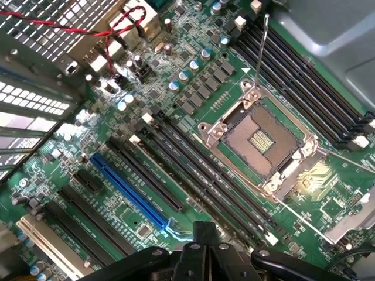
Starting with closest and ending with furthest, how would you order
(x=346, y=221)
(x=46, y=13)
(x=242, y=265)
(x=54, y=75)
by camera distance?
1. (x=242, y=265)
2. (x=46, y=13)
3. (x=346, y=221)
4. (x=54, y=75)

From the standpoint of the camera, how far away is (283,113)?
21.5 cm

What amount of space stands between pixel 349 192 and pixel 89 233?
0.810 feet

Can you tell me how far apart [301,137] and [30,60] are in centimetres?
22.8

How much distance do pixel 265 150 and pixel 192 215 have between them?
9.0 centimetres

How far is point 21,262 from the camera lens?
21.1 centimetres

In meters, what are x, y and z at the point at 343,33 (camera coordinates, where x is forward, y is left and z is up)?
(0.178, -0.122, 0.086)

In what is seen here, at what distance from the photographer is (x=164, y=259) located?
0.096 m

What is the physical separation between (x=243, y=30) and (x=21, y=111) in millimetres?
186

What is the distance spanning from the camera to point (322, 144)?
0.216 meters

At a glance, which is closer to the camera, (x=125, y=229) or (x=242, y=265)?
(x=242, y=265)

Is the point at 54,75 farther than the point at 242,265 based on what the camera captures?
Yes

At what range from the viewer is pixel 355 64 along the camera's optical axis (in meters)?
0.189

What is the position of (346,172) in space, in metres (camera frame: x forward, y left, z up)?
(0.216, -0.151, -0.028)

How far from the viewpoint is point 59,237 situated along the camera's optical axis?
209 mm

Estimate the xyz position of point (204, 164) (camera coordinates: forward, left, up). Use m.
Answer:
(0.213, -0.016, -0.019)

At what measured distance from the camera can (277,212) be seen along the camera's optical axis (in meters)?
0.215

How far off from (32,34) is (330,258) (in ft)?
0.985

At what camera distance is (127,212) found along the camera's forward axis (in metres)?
0.214

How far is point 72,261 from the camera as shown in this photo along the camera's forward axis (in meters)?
0.200

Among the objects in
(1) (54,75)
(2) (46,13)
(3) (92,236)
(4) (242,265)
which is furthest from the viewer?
(3) (92,236)

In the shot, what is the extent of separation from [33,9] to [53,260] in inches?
7.53

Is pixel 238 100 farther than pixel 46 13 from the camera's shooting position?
Yes
